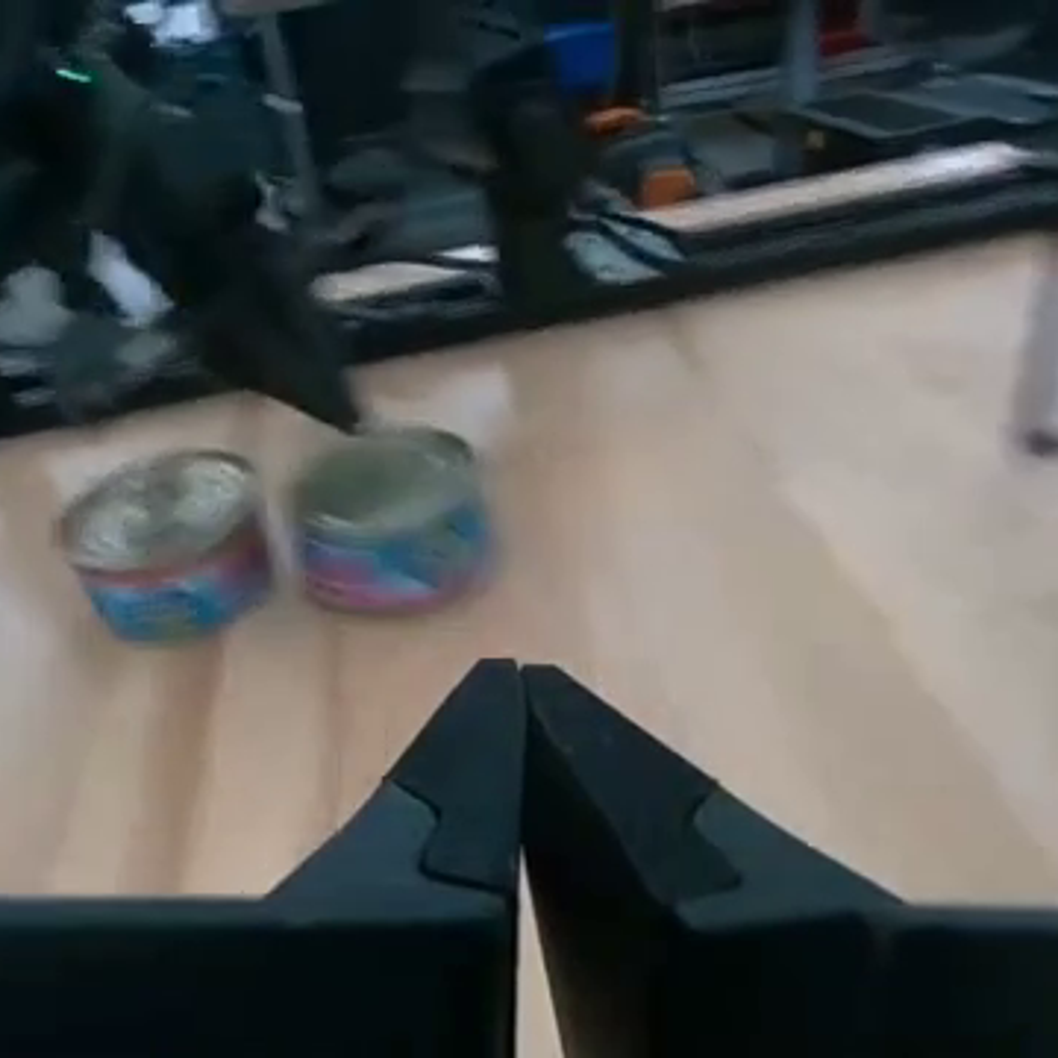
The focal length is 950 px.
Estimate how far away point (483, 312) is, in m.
0.585
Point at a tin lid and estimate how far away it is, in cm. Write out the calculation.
Pixel: (160, 512)
Edges: (58, 537), (255, 487)
Size in pixels = √((255 − 58)² + (537 − 487)²) = 203 px
Real size ≈ 8.4 cm
Depth = focal length × real size / size in pixels = 950 × 8.4 / 203 = 39.3 cm
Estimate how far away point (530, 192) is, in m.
0.533
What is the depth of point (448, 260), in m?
0.671
